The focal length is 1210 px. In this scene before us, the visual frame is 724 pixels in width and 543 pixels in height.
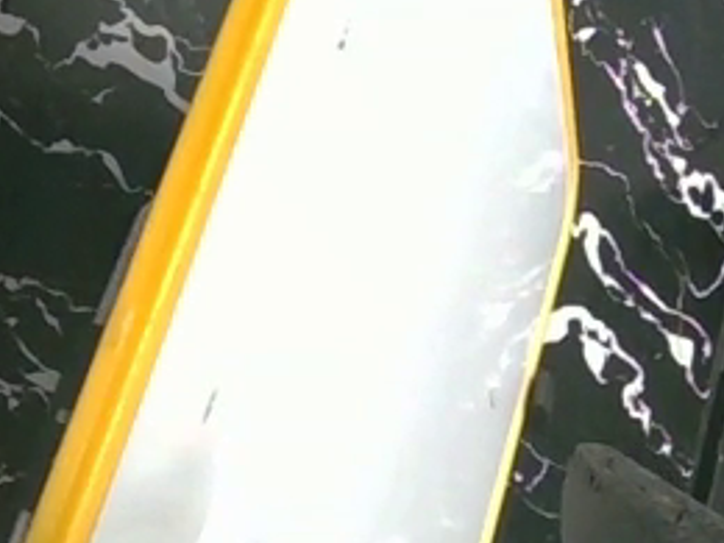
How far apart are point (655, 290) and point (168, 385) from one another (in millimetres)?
406

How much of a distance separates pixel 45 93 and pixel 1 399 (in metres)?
0.089

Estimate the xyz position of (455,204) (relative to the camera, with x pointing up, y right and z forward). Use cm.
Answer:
(1.4, 2.0, 26.6)

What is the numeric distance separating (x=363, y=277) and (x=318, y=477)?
4.0 cm

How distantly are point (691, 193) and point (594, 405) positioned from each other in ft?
0.410

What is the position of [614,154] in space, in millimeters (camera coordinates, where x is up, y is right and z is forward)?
(49, 107, 524)

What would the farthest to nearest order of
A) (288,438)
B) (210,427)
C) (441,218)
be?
(441,218) > (288,438) > (210,427)

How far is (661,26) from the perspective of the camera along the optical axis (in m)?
0.561

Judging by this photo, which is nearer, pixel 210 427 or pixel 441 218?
pixel 210 427

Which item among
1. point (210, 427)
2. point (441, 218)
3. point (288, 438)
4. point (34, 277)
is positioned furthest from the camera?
point (34, 277)

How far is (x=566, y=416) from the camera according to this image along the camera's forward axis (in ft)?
1.577

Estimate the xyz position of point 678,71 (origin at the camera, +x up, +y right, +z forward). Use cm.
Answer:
(9.1, 14.4, 56.6)

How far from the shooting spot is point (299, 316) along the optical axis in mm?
202

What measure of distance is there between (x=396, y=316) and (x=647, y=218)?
0.309 metres

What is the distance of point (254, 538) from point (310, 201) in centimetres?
6.1

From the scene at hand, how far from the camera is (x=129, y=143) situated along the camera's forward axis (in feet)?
1.181

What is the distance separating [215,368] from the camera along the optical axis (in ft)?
0.564

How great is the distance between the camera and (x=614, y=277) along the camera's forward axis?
51.4 centimetres

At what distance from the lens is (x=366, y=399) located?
24.8cm

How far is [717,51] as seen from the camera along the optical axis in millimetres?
591

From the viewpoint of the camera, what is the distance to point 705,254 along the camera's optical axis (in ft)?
1.844

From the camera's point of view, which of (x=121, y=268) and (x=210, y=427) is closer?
(x=210, y=427)
